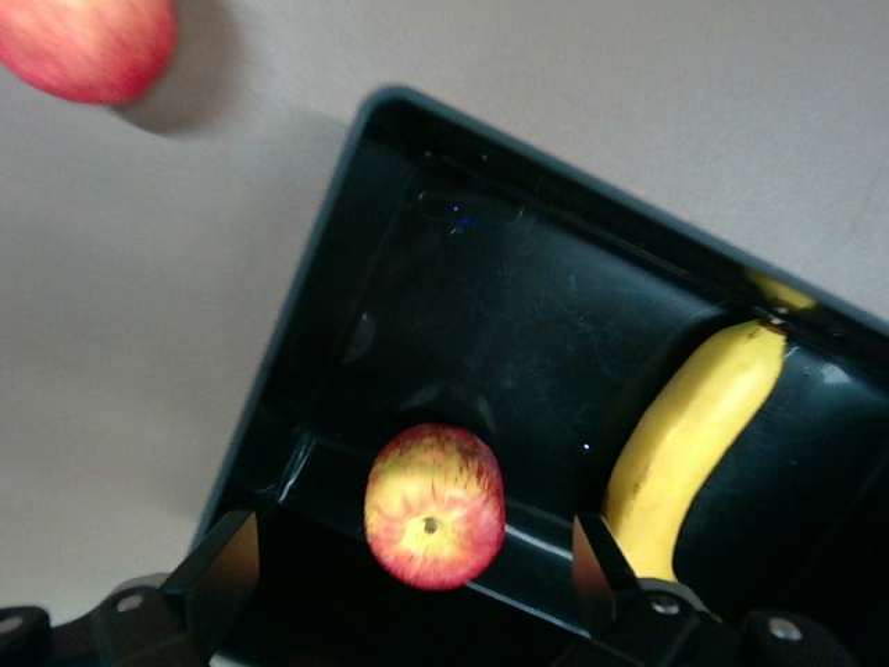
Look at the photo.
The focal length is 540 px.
(1) Tell me the x, y and z of the apple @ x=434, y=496 as seen from the camera, in mm, with x forward, y right, z up.
Solution: (243, -7, -71)
(2) What translation vector, in mm, points from the camera to the banana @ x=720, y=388? Axes: x forward, y right, z up.
Solution: (253, 128, -23)
